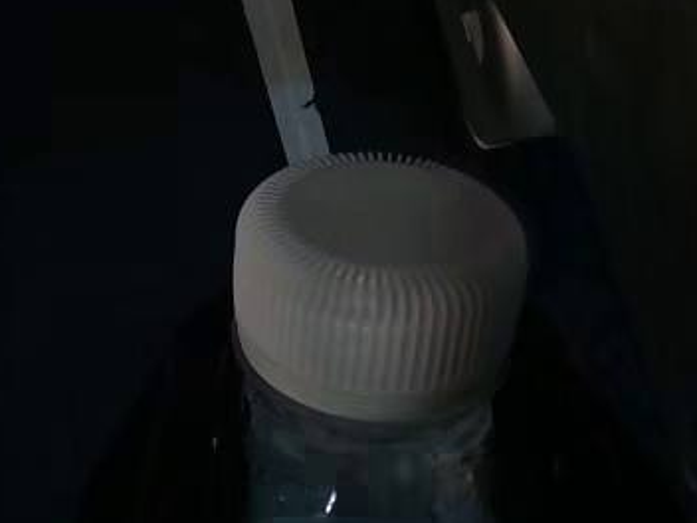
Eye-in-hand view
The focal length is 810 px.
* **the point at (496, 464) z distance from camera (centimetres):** 7.7
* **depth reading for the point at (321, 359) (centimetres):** 7.0
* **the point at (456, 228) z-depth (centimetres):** 7.3
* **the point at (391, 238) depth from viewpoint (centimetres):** 7.2
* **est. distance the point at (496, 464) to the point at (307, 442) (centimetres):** 1.8
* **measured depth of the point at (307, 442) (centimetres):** 7.4
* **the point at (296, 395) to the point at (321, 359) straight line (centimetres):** 0.5
